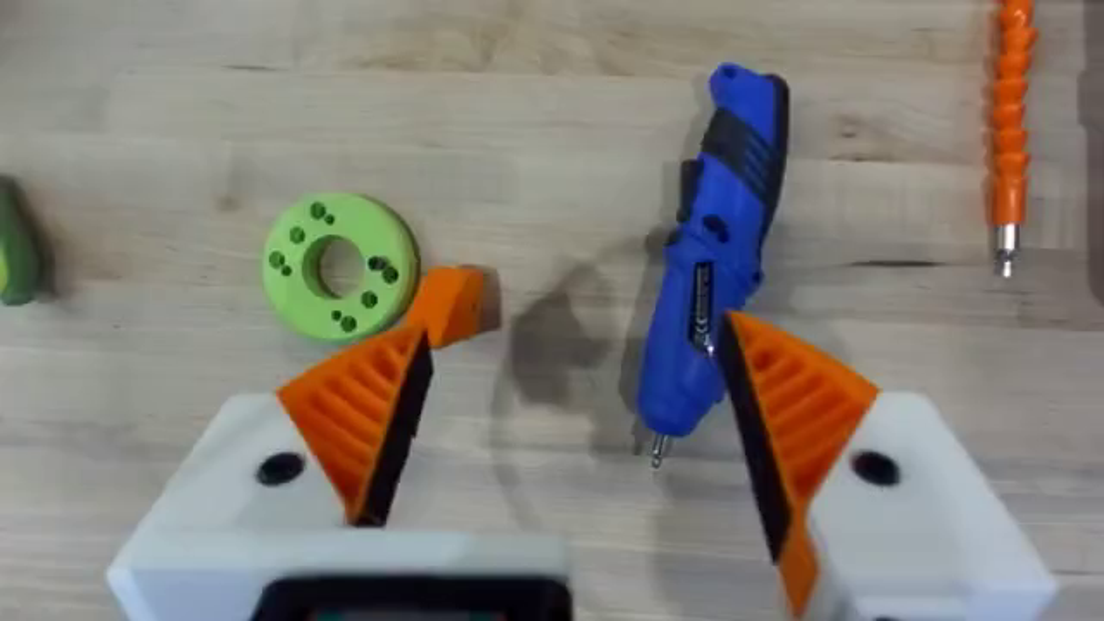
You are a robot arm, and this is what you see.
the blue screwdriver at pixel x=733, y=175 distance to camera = 33.3 centimetres
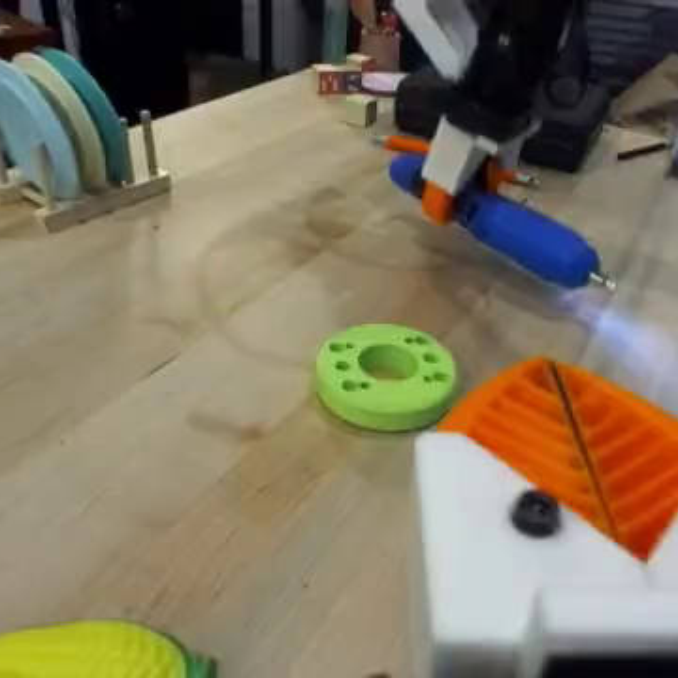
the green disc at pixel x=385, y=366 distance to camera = 44.9 centimetres
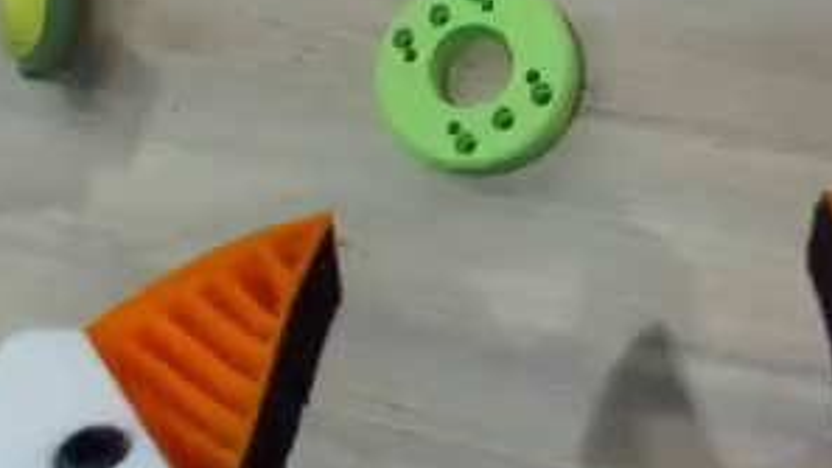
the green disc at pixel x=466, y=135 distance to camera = 43.8 centimetres
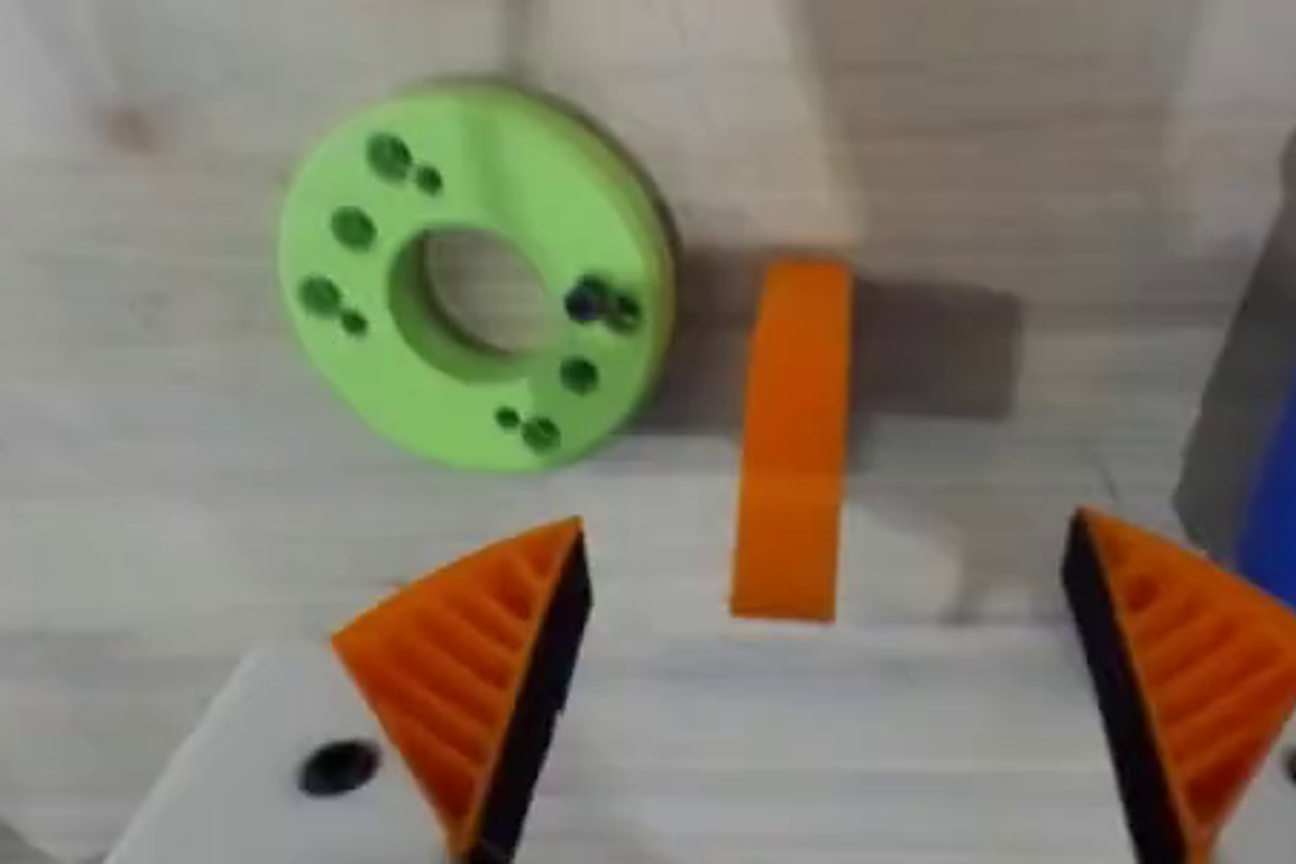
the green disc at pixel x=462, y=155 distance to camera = 22.0 centimetres
